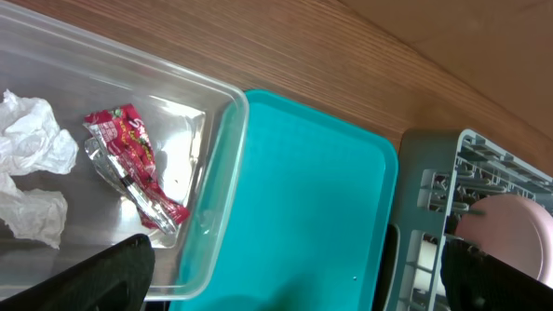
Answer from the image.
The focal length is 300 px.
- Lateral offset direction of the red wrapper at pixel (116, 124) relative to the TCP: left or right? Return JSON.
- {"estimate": "left"}
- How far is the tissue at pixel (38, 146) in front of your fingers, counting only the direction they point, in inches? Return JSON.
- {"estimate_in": 6.4}
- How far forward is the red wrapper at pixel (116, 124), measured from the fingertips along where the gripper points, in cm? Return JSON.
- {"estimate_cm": 19.4}
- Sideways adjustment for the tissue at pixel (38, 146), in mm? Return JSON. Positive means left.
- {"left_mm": 228}
